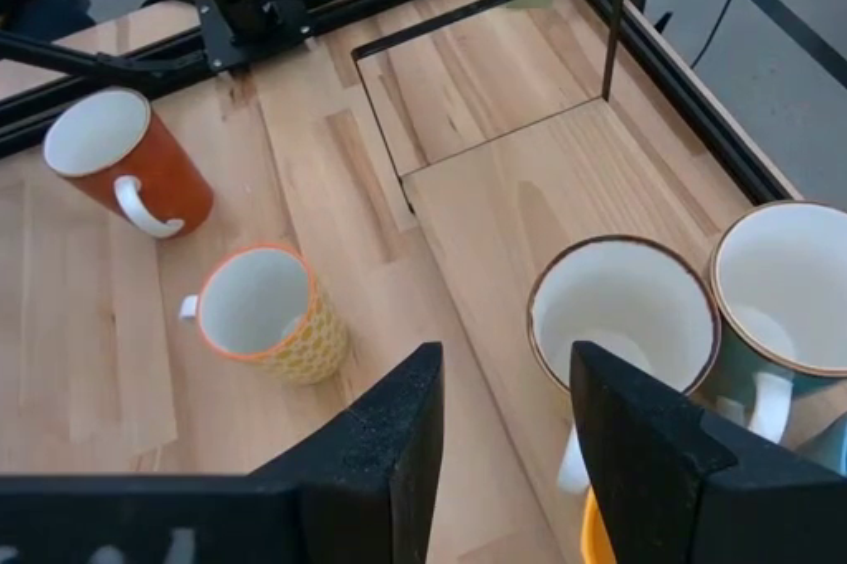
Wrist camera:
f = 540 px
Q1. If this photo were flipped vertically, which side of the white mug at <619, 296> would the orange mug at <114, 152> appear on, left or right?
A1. Left

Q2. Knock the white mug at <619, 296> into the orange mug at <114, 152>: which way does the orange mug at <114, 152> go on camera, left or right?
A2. Left

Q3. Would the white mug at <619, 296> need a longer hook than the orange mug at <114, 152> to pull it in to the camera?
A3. No

